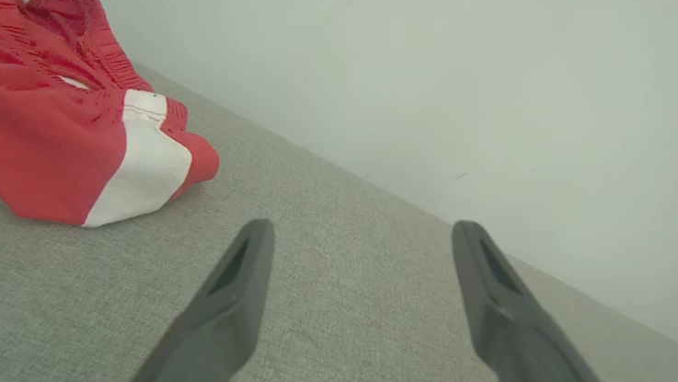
ok so point (351, 299) and point (345, 202), which one is further away from the camera in this shot
a. point (351, 299) b. point (345, 202)
b
ok so point (60, 0) and point (477, 65), which one is further away from the camera in this shot
a. point (60, 0) b. point (477, 65)
b
need distance point (345, 202) to point (357, 2)
a. 289 mm b. 567 mm
a
How far off is point (643, 90) from whoever took this picture?
a. 1397 mm b. 391 mm c. 598 mm d. 914 mm
c
What's the spatial distance between point (347, 39) and point (351, 299)?
a. 1351 mm b. 211 mm c. 727 mm d. 392 mm
d
